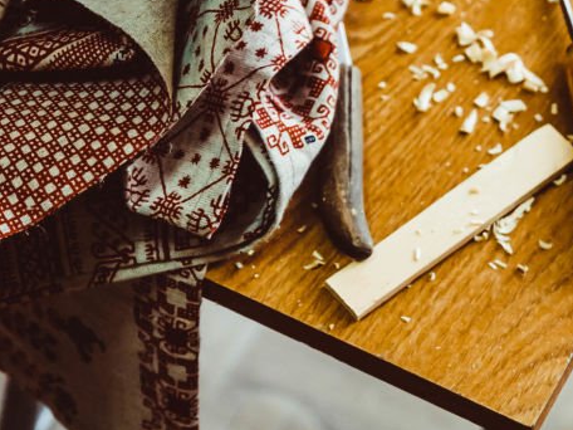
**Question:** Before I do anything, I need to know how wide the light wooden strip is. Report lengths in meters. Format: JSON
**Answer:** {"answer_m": 0.029}

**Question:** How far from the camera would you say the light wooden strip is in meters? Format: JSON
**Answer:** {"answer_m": 1.021}

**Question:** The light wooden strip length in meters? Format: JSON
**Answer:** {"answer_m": 0.163}

